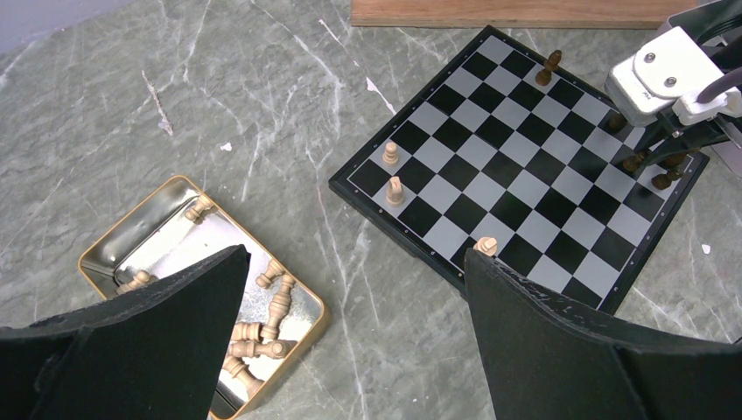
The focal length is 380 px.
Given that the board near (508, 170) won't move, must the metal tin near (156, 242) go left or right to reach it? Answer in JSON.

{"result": "right"}

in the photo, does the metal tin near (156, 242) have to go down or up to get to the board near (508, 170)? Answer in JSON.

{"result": "up"}

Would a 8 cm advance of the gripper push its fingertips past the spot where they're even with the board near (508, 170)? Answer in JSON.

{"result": false}

